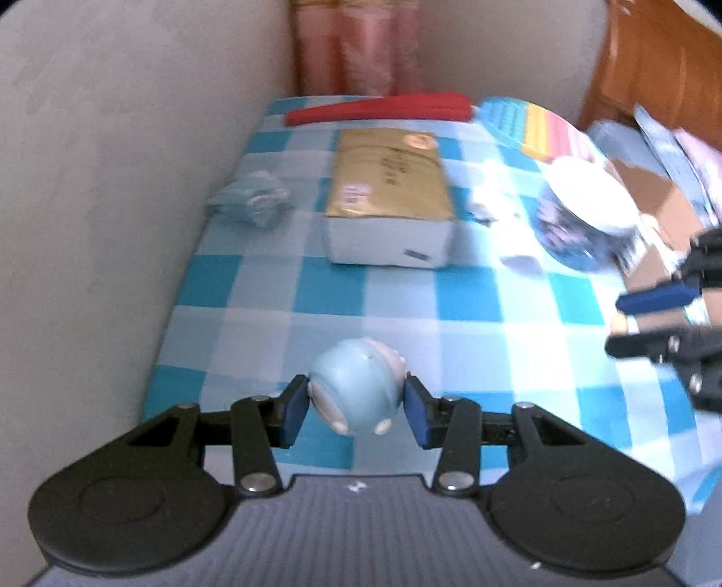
Query: check: width of the cardboard box located at (389, 211) < 15 cm? Write 1 for yes and 0 for no.
Result: 1
Query: Which object has the greater depth, the small pale blue plush toy located at (357, 379) or the cardboard box located at (389, 211)?
Result: Out of the small pale blue plush toy located at (357, 379) and the cardboard box located at (389, 211), the one further from the camera is the cardboard box.
Query: Estimate, in the real 3D scene, the distance from the white round lid located at (582, 186) to the small pale blue plush toy located at (357, 379). Answer in centimeters.
Result: The white round lid located at (582, 186) and the small pale blue plush toy located at (357, 379) sit about 28.1 cm from each other.
